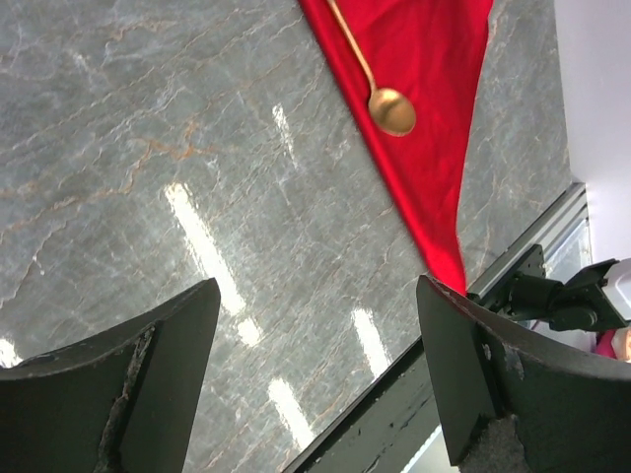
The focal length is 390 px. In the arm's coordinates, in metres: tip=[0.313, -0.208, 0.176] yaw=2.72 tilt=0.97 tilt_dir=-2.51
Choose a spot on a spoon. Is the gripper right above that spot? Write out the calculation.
Spoon: at (390, 110)
Where the gripper would land: (186, 248)
Gap right in the picture ~ 0.200 m
Gap up in the picture ~ 0.125 m
Picture right, in the arm's axes = (cos(yaw), sin(yaw)) = (cos(2.72), sin(2.72)) = (-0.912, 0.409)
Picture up, in the arm's axes = (-sin(yaw), cos(yaw)) = (-0.409, -0.912)
Move = gap right * picture right + gap up * picture up = 0.200 * (-0.912, 0.409) + 0.125 * (-0.409, -0.912) = (-0.234, -0.032) m
New position = tip + move = (0.313, -0.208) + (-0.234, -0.032) = (0.079, -0.240) m
Length of the move = sqrt((-0.234)**2 + (-0.032)**2) = 0.236 m
Lined up (within 0.02 m)? 0.236 >= 0.02, so no
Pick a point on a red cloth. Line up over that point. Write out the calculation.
Red cloth: at (424, 46)
Where the gripper would land: (186, 248)
Gap right in the picture ~ 0.258 m
Gap up in the picture ~ 0.202 m
Picture right, in the arm's axes = (cos(yaw), sin(yaw)) = (cos(2.72), sin(2.72)) = (-0.912, 0.409)
Picture up, in the arm's axes = (-sin(yaw), cos(yaw)) = (-0.409, -0.912)
Move = gap right * picture right + gap up * picture up = 0.258 * (-0.912, 0.409) + 0.202 * (-0.409, -0.912) = (-0.318, -0.079) m
New position = tip + move = (0.313, -0.208) + (-0.318, -0.079) = (-0.005, -0.287) m
Length of the move = sqrt((-0.318)**2 + (-0.079)**2) = 0.328 m
Lined up before moving (within 0.02 m)? 0.328 >= 0.02, so no
